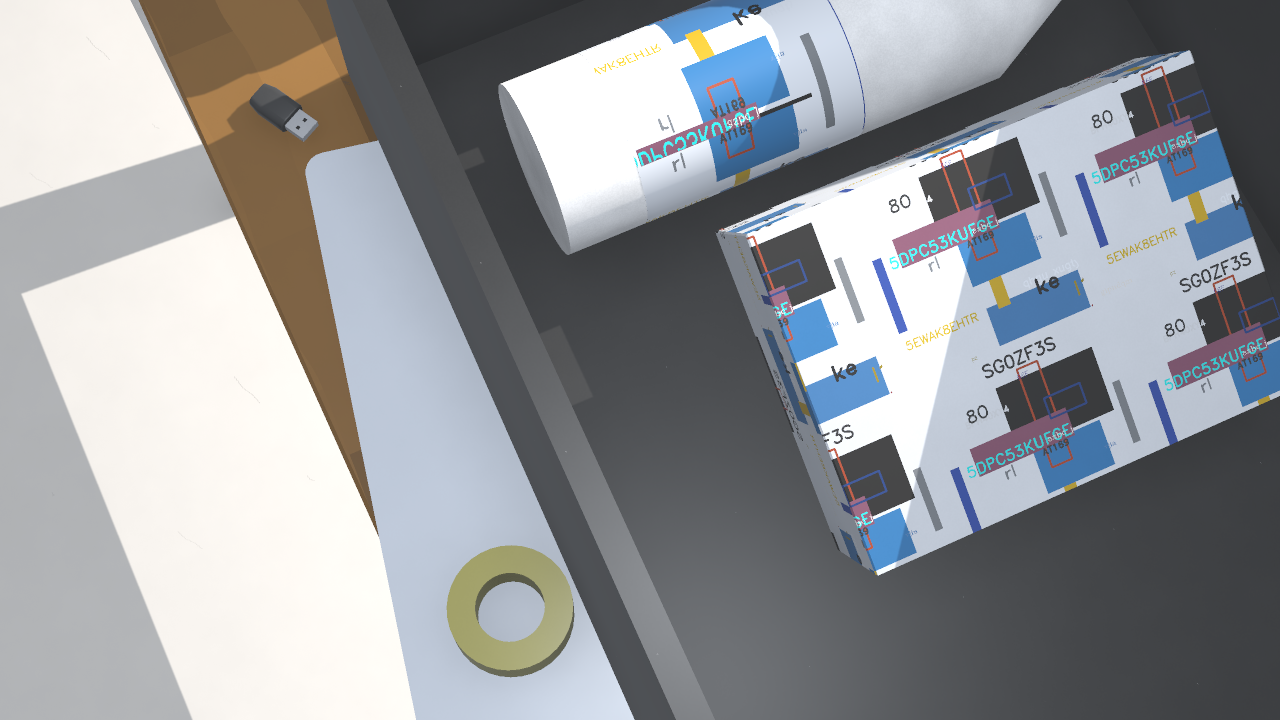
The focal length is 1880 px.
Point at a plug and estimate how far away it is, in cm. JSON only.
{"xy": [282, 112], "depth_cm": 95.3}
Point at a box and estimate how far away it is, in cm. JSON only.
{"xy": [1011, 309], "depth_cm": 83.0}
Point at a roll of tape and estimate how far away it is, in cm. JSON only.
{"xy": [495, 574], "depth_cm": 86.7}
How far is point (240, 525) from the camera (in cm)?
154.1
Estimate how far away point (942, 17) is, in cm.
88.8
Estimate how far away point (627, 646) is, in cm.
72.4
